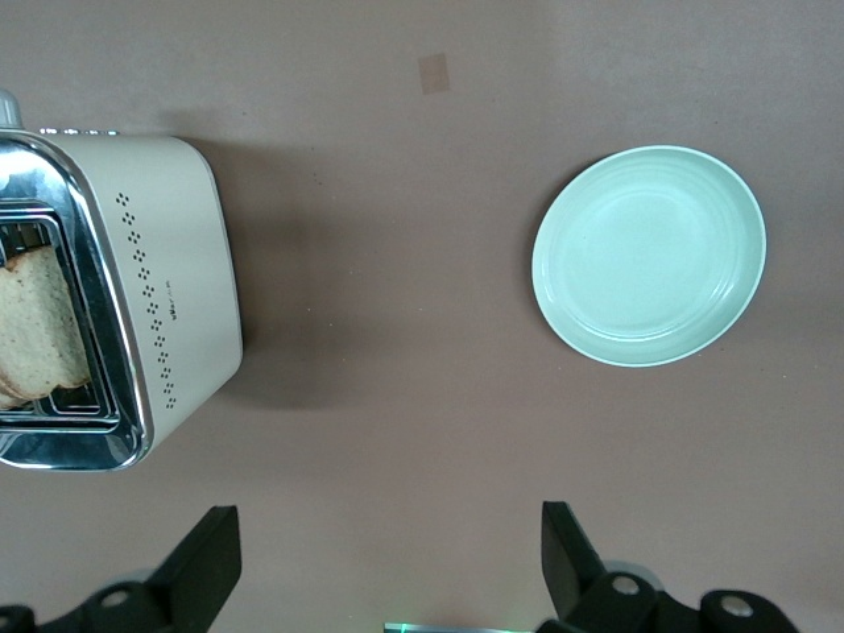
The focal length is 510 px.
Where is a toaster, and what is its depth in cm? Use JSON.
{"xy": [124, 205], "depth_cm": 35.1}
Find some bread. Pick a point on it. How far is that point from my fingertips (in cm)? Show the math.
Where the fingertips would meet: at (394, 515), depth ~ 16.4 cm
Bread: at (42, 356), depth ~ 34.9 cm
Ahead = object depth - fingertip depth = 34.9 - 16.4 = 18.5 cm
Right of the fingertips ~ -25.4 cm
Down from the fingertips ~ -3.8 cm
Straight-line distance = sqrt(ahead**2 + right**2 + down**2) = sqrt(18.5**2 + (-25.4)**2 + (-3.8)**2) = 31.7 cm
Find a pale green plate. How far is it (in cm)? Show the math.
Position in the image: (649, 249)
Opposite edges: (533, 256), (764, 256)
Size in the image = 764 - 533 = 231 px
Actual size ~ 19.7 cm
Depth = focal length * actual size / size in the image = 510 * 19.7 / 231 = 43.5 cm
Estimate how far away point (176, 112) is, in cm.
47.0
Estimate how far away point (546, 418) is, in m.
0.535
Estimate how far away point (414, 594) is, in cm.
63.6
